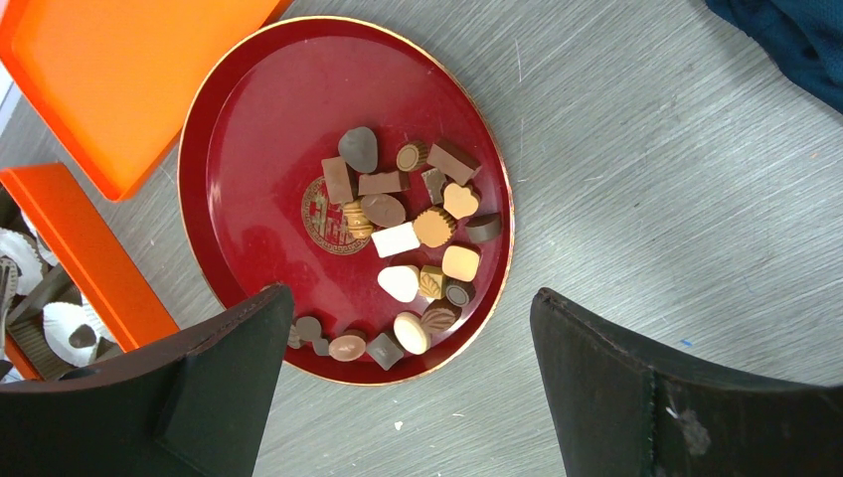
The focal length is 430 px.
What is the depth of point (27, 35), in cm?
42.8
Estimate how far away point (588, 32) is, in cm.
27.3
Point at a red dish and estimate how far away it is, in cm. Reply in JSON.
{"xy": [323, 75], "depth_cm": 33.6}
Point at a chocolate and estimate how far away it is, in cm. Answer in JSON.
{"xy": [382, 208], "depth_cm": 33.3}
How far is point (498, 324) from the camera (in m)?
0.352
